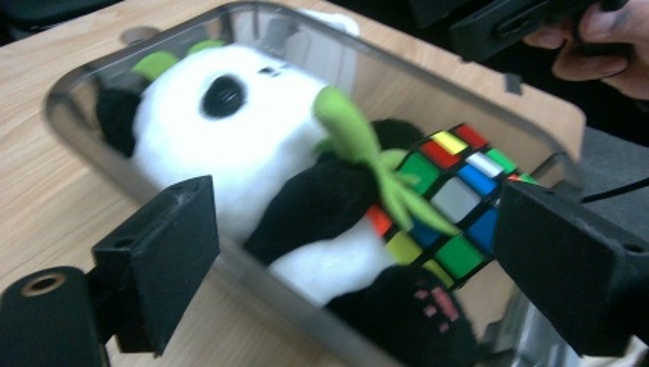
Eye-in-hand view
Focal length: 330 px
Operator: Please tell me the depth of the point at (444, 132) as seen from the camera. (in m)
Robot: around 0.167 m
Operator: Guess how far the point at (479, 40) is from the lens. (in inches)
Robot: around 7.0 in
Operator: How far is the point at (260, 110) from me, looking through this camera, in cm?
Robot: around 16.8 cm
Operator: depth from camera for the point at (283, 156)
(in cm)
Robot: around 16.6 cm
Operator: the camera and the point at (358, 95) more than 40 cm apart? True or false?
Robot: false
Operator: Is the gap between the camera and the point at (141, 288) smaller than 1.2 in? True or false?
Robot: false
